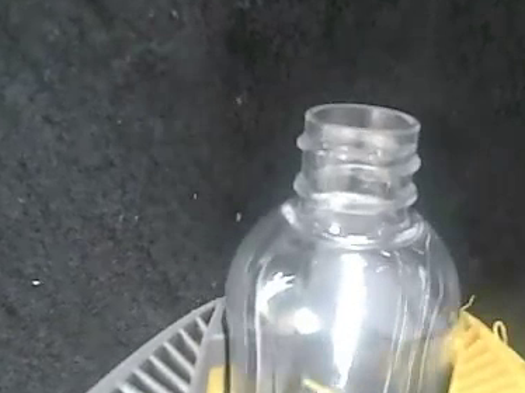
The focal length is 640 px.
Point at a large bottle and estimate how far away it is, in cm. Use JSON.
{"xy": [341, 291], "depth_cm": 10.6}
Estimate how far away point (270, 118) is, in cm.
12.4
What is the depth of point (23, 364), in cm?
14.8
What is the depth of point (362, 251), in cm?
10.7
